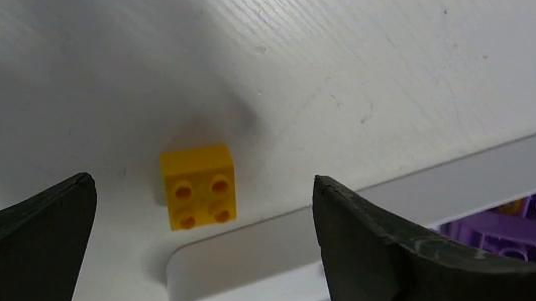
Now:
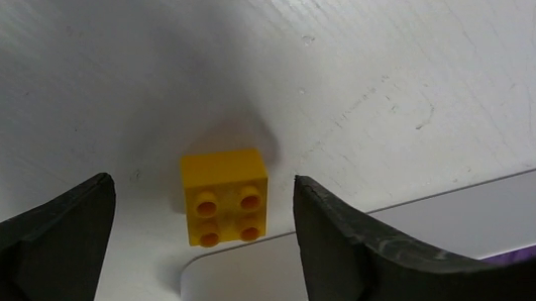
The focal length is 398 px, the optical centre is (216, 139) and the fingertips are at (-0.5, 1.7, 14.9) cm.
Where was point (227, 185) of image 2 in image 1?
[200, 174]
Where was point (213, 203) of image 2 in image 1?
[188, 189]
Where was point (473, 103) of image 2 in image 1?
[406, 98]
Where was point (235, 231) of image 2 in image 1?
[209, 214]
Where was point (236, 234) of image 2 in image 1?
[211, 217]
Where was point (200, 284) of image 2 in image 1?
[183, 268]
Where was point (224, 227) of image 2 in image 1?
[199, 211]
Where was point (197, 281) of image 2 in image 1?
[180, 266]
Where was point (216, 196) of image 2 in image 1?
[191, 183]
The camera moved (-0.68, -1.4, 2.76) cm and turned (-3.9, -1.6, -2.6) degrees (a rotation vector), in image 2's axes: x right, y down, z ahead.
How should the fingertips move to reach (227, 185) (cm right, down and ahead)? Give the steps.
Match in image 1: (200, 174)
Lens distortion: small
With the camera's turn undone = (200, 174) rotated by (3.9, 1.6, 2.6) degrees = (210, 146)
Shift in y = 146 - 185 = -39 px
Pixels from centre = 146 - 139 = 7 px
Depth = (focal length × move down - pixels from centre × move ahead) / shift = (398 × (-1.4) - 7 × 2.76) / (-39) = (-557.2 - 19.32) / (-39) = -576.52 / (-39) = 14.8 cm
Right of the camera = (x - centre x) × depth / focal length = (227 - 216) × 14.8 / 398 = 0.4 cm
Down from the camera = (y - centre y) × depth / focal length = (185 - 139) × 14.8 / 398 = 1.7 cm
Offset = (right, down, depth) - fingertips = (0.4, 1.7, 14.8) - (-0.5, 1.7, 14.9) = (0.9, 0.0, -0.1) cm
If I closed now, would that point be between the fingertips? yes
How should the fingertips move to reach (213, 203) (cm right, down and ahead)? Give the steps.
Match in image 1: (188, 189)
Lens distortion: small
With the camera's turn undone = (188, 189) rotated by (3.9, 1.6, 2.6) degrees = (198, 161)
Shift in y = 161 - 203 = -42 px
Pixels from centre = 161 - 139 = 22 px
Depth = (focal length × move down - pixels from centre × move ahead) / shift = (398 × (-1.4) - 22 × 2.76) / (-42) = (-557.2 - 60.72) / (-42) = -617.92 / (-42) = 14.7 cm
Right of the camera = (x - centre x) × depth / focal length = (213 - 216) × 14.7 / 398 = -0.1 cm
Down from the camera = (y - centre y) × depth / focal length = (203 - 139) × 14.7 / 398 = 2.4 cm
Offset = (right, down, depth) - fingertips = (-0.1, 2.4, 14.7) - (-0.5, 1.7, 14.9) = (0.4, 0.7, -0.2) cm
If I closed now, would that point be between the fingertips? yes
